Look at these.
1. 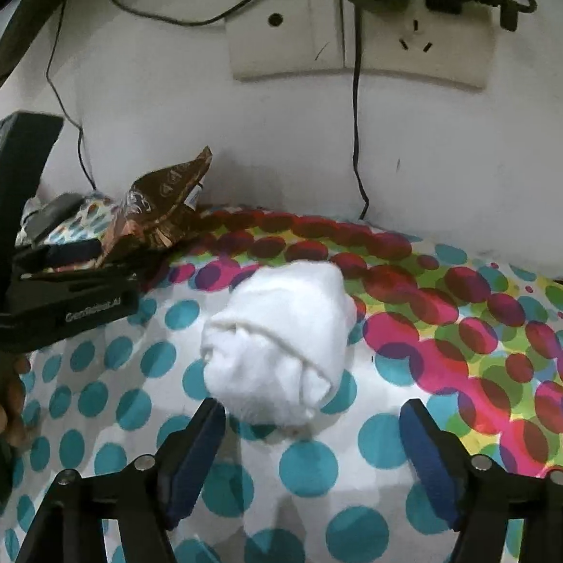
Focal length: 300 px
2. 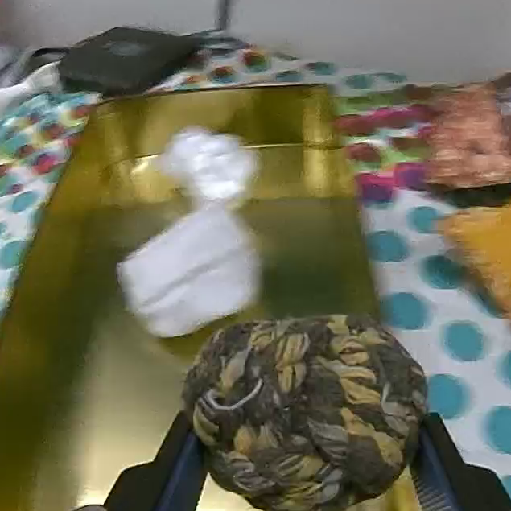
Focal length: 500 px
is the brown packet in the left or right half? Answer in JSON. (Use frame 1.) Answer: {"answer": "left"}
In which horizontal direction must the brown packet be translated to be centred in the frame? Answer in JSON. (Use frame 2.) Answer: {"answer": "left"}
